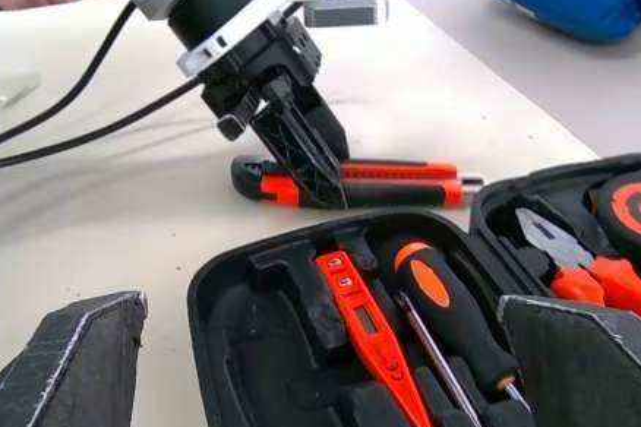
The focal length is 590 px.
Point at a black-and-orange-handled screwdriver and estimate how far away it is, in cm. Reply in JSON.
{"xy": [433, 288], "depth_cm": 26.9}
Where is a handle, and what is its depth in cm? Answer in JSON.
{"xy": [630, 293], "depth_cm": 26.4}
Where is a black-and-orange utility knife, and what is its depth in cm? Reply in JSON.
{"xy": [375, 183], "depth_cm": 34.3}
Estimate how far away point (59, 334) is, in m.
0.07
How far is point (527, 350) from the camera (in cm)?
9.4
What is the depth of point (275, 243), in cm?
28.6
